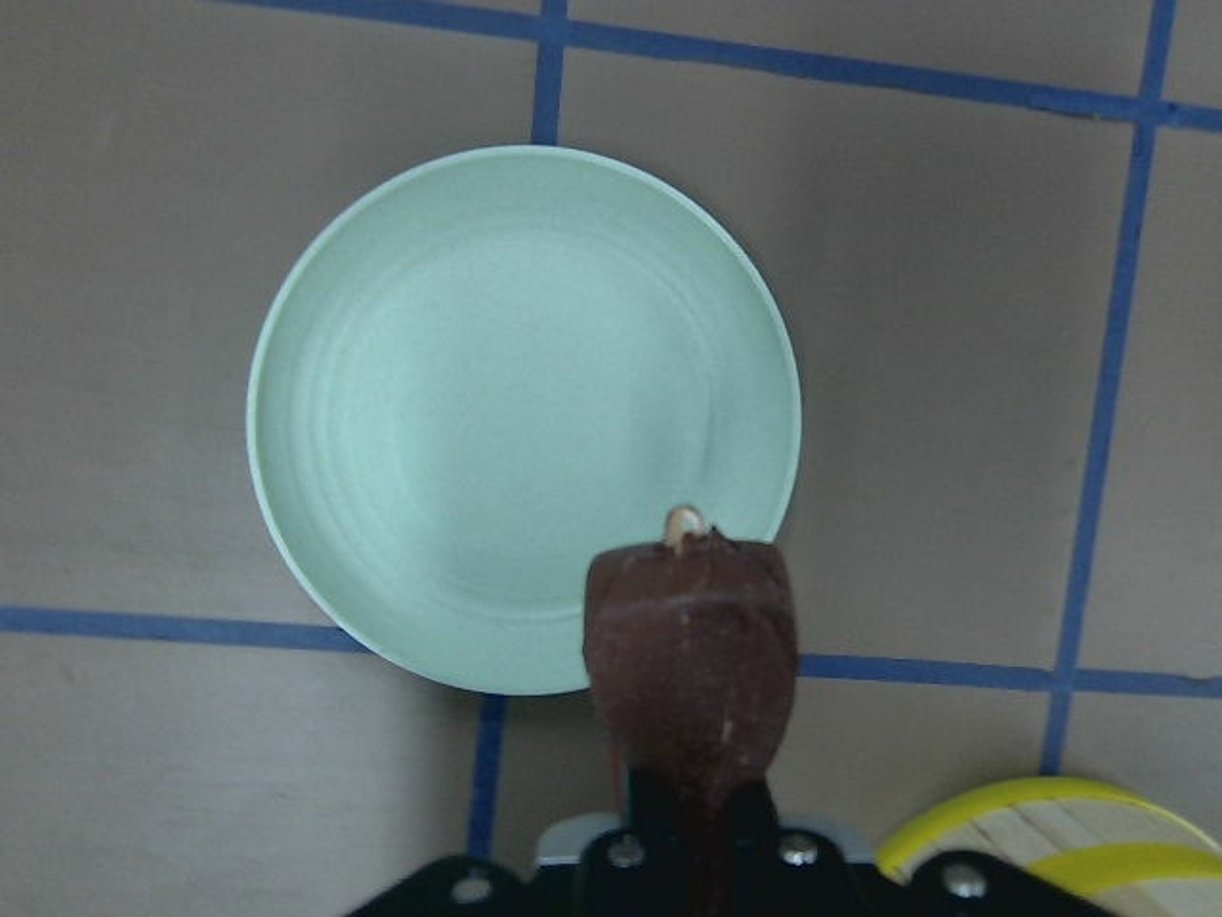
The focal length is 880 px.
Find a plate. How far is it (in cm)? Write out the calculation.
Position in the image: (524, 352)
Opposite edges: (298, 580), (729, 238)
Apparent size = sqrt((729 - 298)^2 + (580 - 238)^2) = 550 px
True size: about 19.8 cm
Distance = focal length * true size / apparent size = 880 * 19.8 / 550 = 31.7 cm
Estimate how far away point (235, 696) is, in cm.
34.3
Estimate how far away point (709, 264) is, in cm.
33.1
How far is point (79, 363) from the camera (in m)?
0.326
